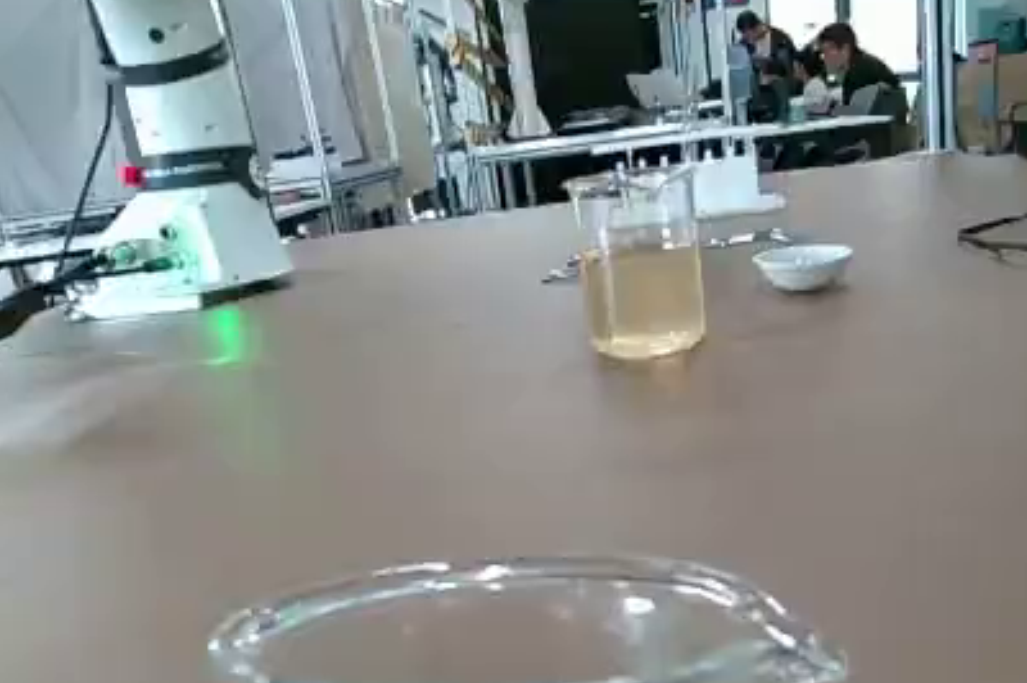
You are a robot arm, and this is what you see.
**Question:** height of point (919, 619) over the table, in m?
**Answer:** 0.000

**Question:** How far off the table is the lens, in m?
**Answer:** 0.134

